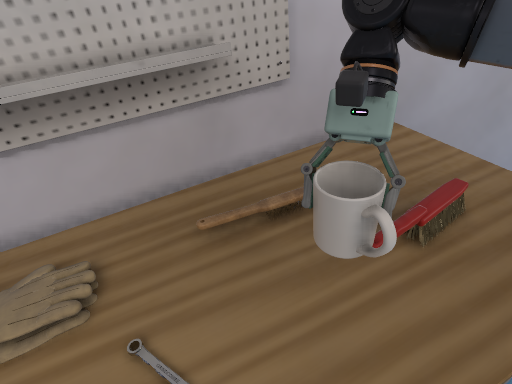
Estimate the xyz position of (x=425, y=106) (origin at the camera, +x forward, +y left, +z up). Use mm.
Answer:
(1069, -590, 297)

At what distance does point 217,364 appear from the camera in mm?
415

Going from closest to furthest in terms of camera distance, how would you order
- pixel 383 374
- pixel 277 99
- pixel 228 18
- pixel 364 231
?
pixel 364 231
pixel 383 374
pixel 228 18
pixel 277 99

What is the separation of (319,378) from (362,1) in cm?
44.0

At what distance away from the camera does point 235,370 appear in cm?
40.6

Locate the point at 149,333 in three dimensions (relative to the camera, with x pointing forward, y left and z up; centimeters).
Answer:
(46.0, 15.9, -21.2)

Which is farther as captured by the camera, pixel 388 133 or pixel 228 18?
pixel 228 18

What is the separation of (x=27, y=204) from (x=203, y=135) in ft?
1.310

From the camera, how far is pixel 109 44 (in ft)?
1.787

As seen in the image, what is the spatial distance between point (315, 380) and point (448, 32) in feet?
1.361

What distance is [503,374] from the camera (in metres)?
0.374

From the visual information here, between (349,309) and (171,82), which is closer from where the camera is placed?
(349,309)

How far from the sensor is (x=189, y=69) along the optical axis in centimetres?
62.7

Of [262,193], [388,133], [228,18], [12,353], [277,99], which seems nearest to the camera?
[388,133]

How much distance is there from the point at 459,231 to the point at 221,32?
59.6 centimetres

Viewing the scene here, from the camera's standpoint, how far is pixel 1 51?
0.485m

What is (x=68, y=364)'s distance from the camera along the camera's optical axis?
1.422 ft

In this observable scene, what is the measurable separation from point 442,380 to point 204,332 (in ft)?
1.031

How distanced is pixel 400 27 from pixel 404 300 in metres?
0.373

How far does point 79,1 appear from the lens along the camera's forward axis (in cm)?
49.7

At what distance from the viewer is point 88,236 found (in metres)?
0.649

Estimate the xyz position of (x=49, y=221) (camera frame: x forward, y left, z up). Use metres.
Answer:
(0.680, 0.457, -0.065)

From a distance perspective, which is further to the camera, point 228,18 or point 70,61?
point 228,18
